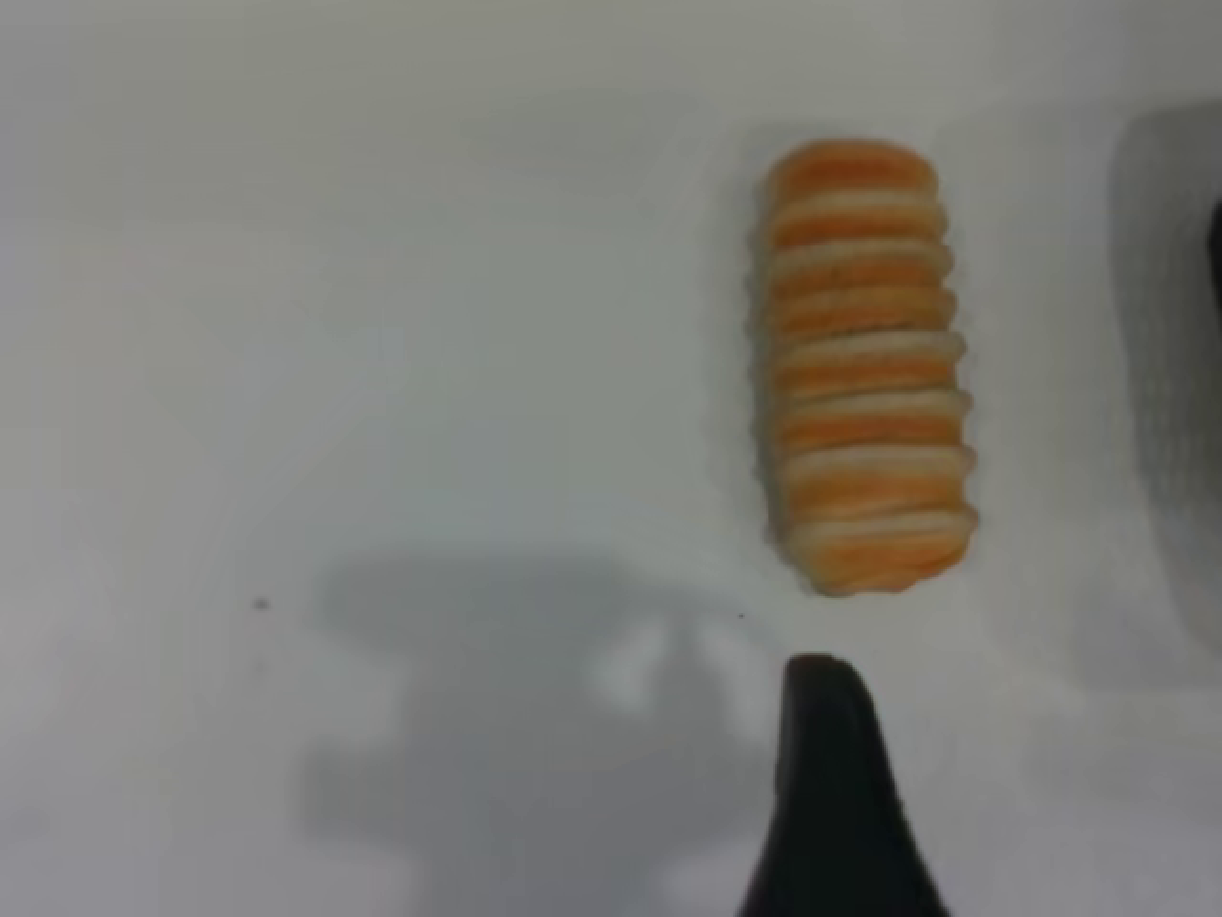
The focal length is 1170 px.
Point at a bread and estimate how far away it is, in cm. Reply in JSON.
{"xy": [871, 459], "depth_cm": 36.1}
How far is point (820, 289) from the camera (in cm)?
37.5
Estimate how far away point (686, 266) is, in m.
0.410
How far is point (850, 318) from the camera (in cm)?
37.1
